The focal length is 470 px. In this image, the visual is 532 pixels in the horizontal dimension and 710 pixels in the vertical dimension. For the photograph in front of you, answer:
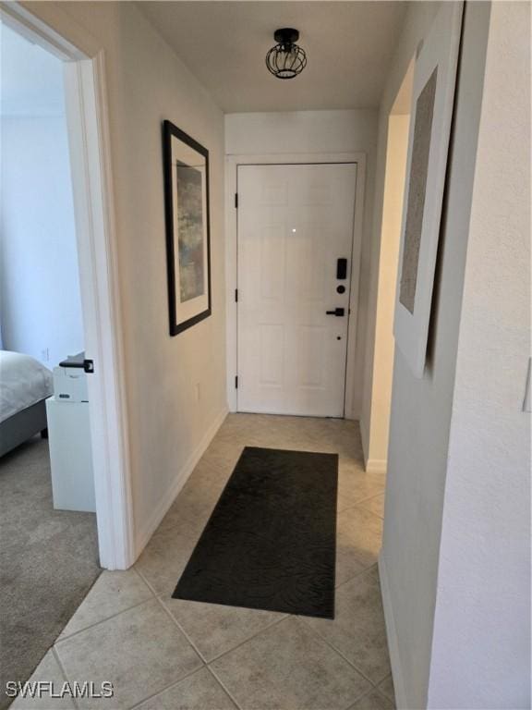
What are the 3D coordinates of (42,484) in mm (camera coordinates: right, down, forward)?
(-1341, 780, 2844)

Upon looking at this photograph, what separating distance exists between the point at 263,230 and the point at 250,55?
56.1 inches

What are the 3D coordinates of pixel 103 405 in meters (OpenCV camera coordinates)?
(-0.67, 0.21, 1.96)

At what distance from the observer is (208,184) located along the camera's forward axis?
3.12 metres

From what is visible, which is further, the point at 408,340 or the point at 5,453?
the point at 5,453

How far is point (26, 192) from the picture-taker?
416cm

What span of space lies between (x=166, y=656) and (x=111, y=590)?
44cm

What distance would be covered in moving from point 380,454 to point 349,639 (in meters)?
1.41

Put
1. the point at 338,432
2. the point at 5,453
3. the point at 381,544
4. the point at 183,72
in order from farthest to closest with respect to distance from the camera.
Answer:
1. the point at 338,432
2. the point at 5,453
3. the point at 183,72
4. the point at 381,544

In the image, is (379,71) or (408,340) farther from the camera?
(379,71)

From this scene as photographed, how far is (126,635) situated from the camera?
69.0 inches

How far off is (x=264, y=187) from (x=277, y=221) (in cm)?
28

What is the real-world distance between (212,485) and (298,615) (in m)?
1.11

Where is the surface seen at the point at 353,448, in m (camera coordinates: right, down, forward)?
(0.63, 0.68, 3.42)

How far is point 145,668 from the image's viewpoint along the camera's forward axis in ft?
5.31

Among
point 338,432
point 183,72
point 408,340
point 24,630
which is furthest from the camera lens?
point 338,432

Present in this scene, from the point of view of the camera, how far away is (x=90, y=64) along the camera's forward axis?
1677 millimetres

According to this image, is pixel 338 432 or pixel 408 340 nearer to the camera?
pixel 408 340

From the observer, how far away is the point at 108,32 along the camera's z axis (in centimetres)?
176

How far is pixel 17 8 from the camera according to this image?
1.30 meters

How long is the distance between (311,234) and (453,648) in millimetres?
3031

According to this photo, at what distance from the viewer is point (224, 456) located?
326cm

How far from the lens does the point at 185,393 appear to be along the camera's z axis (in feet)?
9.51
